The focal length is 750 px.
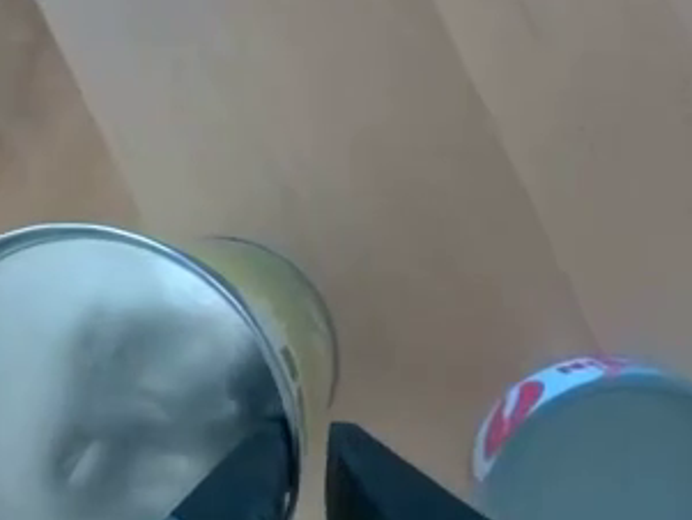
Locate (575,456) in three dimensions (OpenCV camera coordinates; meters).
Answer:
(0.050, 0.044, 0.171)

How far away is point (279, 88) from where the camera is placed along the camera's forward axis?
200mm

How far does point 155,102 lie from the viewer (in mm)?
202

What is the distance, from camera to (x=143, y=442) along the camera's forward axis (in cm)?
12.7

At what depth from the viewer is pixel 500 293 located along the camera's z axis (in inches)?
7.77

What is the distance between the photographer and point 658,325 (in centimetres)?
19.5

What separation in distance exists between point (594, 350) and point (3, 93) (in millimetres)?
174

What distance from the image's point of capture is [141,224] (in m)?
0.20

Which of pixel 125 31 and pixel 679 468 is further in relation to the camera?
pixel 125 31

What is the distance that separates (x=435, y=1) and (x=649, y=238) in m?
0.08

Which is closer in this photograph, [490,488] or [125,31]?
[490,488]

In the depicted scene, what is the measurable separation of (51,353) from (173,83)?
9.9 cm

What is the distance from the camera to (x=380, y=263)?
0.653 feet

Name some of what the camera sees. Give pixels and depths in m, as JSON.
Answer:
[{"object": "green-yellow can", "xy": [77, 422], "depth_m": 0.127}]

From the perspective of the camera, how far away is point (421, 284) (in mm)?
198

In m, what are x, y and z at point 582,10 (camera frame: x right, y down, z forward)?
(0.056, -0.060, 0.195)

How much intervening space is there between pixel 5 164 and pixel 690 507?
7.64 inches
